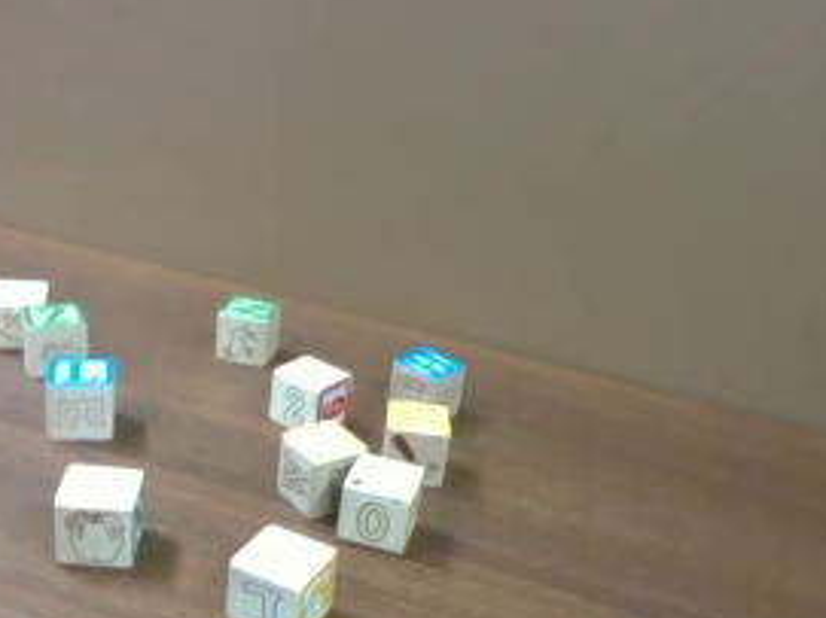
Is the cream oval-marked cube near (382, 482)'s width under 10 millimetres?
no
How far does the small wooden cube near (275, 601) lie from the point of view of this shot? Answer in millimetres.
359 millimetres
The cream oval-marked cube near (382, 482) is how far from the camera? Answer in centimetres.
42.3 centimetres
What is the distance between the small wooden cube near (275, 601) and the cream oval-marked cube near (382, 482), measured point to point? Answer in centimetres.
8.2 centimetres
